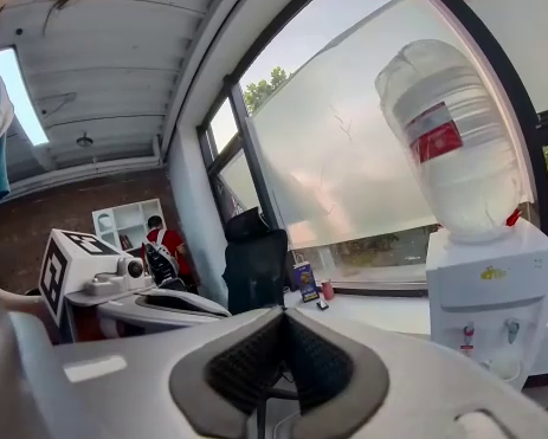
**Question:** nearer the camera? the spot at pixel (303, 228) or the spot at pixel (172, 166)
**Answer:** the spot at pixel (303, 228)

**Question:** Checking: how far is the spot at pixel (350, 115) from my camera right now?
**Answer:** 88.7 cm

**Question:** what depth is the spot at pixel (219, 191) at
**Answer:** 219.3 cm

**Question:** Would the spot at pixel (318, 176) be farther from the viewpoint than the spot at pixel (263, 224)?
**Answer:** yes

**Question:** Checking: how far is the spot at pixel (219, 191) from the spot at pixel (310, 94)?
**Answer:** 155.4 cm

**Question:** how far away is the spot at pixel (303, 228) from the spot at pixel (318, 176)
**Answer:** 43.0 cm

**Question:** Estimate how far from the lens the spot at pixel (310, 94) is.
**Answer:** 103.3 cm

